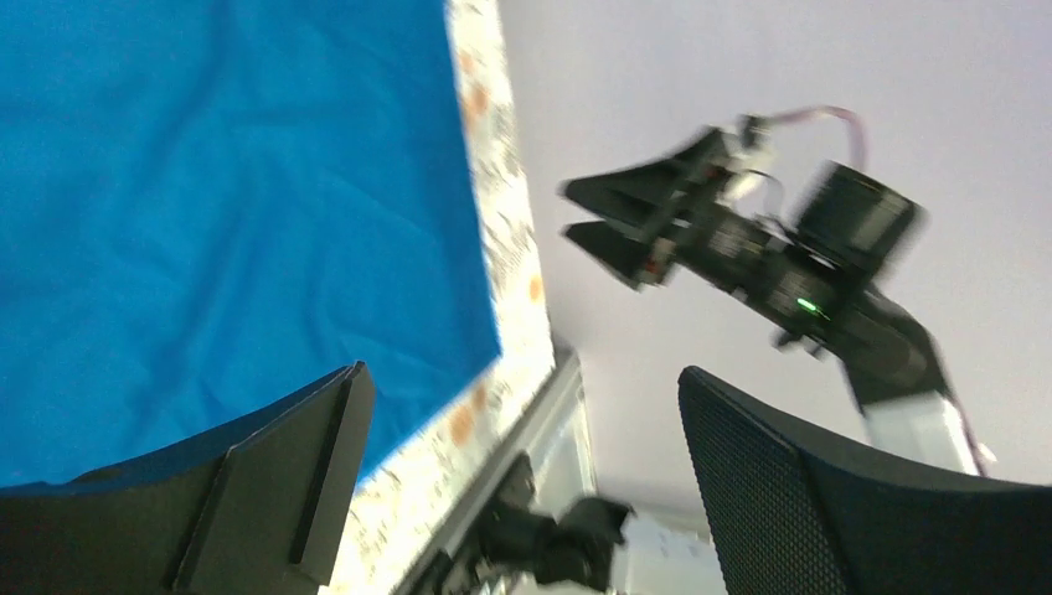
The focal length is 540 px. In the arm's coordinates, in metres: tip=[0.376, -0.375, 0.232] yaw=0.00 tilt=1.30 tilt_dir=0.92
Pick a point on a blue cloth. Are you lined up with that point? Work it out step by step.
Blue cloth: at (242, 247)
Going straight down, the gripper lands at: (89, 343)
Gap right in the image ≈ 0.076 m
Gap up in the image ≈ 0.051 m
Image right, in the arm's axes = (cos(yaw), sin(yaw)) = (cos(0.00), sin(0.00)) = (1.000, 0.000)
Image up, in the arm's axes = (-sin(yaw), cos(yaw)) = (0.000, 1.000)
Move = gap right × image right + gap up × image up = 0.076 × (1.000, 0.000) + 0.051 × (0.000, 1.000) = (0.076, 0.051) m
New position = tip + move = (0.376, -0.375) + (0.076, 0.051) = (0.452, -0.324) m
Length of the move = √(0.076² + 0.051²) = 0.092 m
Lined up (within 0.02 m)? 0.092 ≥ 0.02, so no
